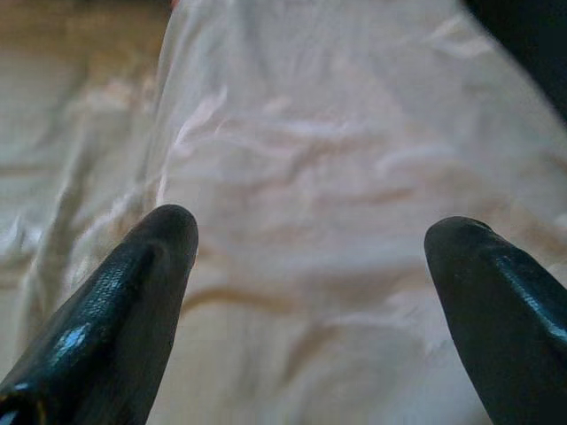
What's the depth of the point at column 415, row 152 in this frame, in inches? 11.3 inches
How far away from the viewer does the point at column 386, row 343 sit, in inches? 8.1 inches
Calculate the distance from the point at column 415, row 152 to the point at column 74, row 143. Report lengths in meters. 0.346 meters
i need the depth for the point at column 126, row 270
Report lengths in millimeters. 67 millimeters
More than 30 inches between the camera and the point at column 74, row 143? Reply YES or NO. NO
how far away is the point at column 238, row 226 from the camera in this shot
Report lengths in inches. 9.5 inches
